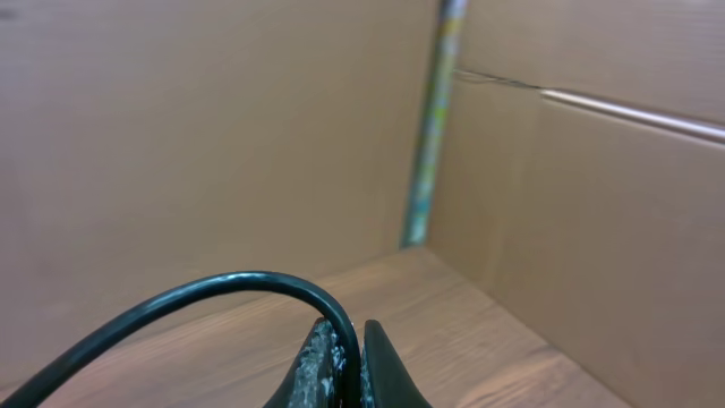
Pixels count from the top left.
Distance from camera to point (209, 139): does it exceed 800 mm?

nope

Depth estimate for point (331, 271), please.

~835 mm

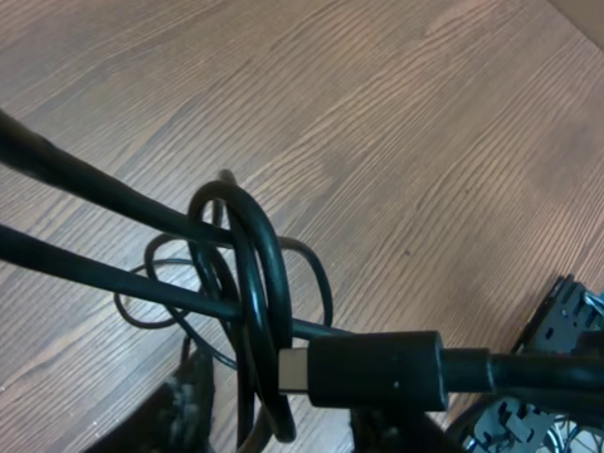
Distance from camera to point (106, 429): does it exceed 200 mm?

yep

Depth estimate for point (503, 409), please.

~447 mm

